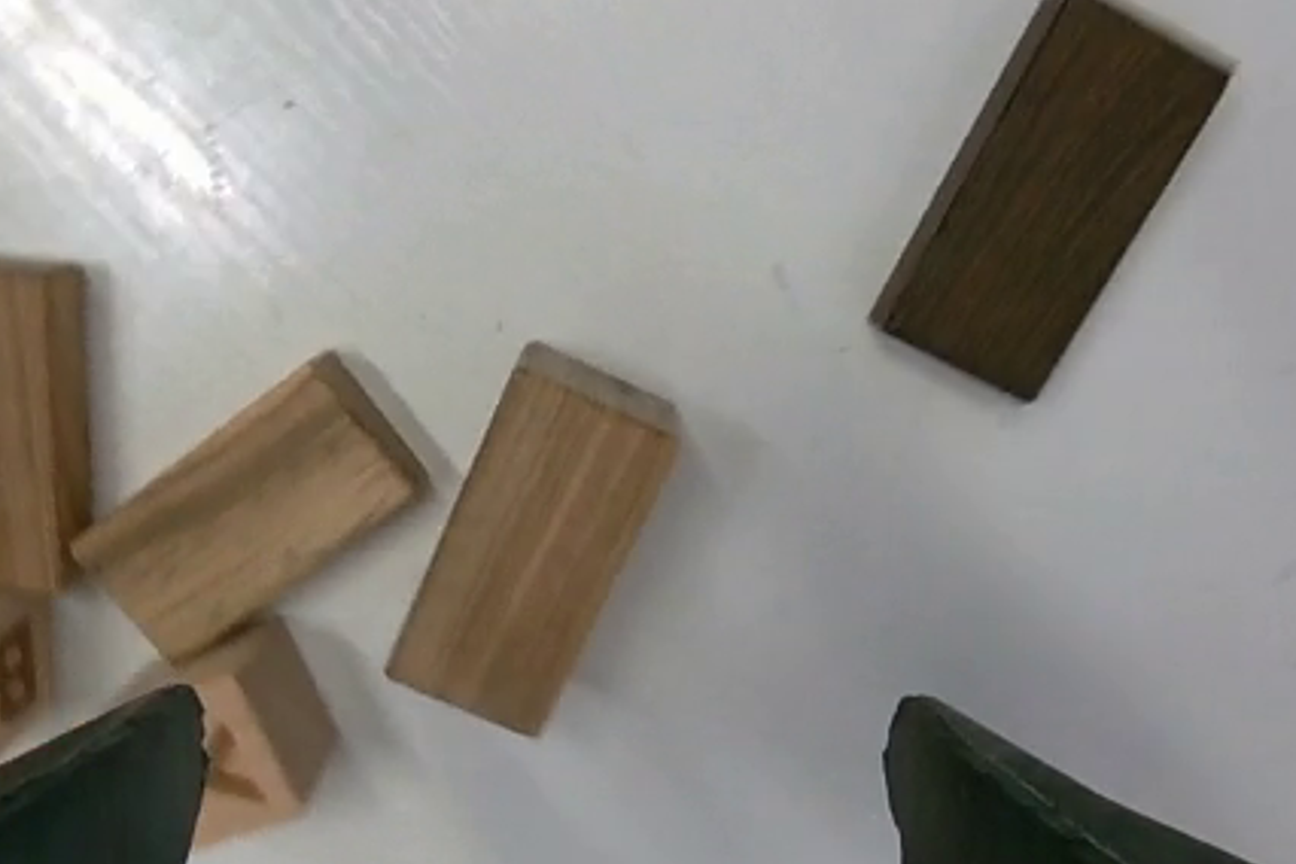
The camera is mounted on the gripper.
[request] Would you need to add to the dark brown bar at pixel (1054, 187)'s x-coordinate to reach the centre's x? Return JSON.
[reply] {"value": "no"}
[request] Is it untrue that the dark brown bar at pixel (1054, 187) is not right of the tan bar at pixel (533, 540)? Return JSON.
[reply] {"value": "yes"}
